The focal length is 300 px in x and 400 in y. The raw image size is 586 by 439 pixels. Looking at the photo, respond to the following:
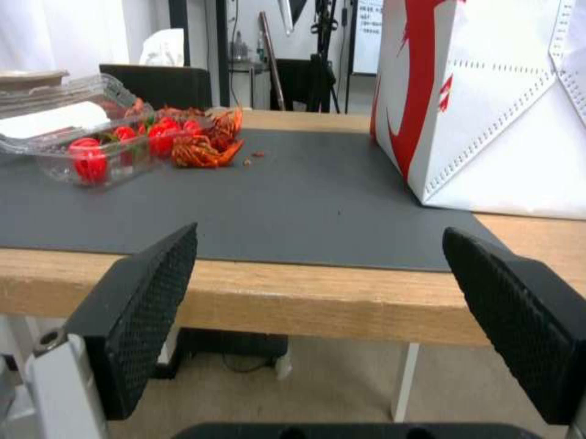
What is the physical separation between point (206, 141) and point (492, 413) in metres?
1.199

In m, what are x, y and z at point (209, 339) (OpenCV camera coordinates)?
(-0.344, 0.356, 1.186)

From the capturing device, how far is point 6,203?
0.870ft

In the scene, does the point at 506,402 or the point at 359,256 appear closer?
the point at 359,256

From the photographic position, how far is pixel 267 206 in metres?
0.275

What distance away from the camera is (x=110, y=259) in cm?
20.2

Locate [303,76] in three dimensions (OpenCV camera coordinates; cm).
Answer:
(7.2, -98.1, 269.1)

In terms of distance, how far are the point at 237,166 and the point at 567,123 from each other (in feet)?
1.071

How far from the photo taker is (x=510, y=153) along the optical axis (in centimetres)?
26.1

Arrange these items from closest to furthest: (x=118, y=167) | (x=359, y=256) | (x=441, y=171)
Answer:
(x=359, y=256), (x=441, y=171), (x=118, y=167)

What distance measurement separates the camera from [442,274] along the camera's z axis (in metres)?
0.196

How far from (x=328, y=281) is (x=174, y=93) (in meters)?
0.649

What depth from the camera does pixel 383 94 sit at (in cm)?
40.2

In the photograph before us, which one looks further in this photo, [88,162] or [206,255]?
[88,162]

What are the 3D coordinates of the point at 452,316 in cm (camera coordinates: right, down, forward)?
(9.1, 4.2, 17.2)

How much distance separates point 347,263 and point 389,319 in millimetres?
40

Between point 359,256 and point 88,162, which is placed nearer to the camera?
point 359,256

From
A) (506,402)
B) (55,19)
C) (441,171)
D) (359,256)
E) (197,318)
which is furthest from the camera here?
(506,402)

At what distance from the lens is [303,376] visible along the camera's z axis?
1143 millimetres

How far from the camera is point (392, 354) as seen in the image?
1.240m

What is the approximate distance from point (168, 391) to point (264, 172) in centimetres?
97.8

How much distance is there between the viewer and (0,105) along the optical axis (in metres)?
0.346

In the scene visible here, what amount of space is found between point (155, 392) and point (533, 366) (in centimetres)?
122.3
